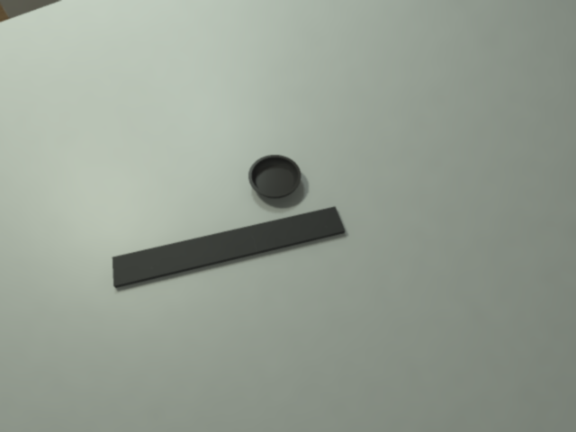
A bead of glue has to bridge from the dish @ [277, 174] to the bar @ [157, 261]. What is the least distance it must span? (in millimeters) 21 mm
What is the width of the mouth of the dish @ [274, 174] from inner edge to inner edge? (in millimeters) 45 mm
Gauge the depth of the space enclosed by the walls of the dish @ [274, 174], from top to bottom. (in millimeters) 8 mm
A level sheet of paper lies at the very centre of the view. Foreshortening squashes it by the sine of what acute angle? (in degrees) 58 deg
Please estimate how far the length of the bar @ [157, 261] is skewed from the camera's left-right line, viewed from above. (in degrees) 16 deg
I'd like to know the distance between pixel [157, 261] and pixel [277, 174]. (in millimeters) 139 mm
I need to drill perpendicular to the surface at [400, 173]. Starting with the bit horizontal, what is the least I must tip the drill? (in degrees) 90 deg
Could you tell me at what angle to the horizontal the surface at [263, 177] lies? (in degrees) 0 deg
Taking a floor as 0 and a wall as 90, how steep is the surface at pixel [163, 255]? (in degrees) 0 deg
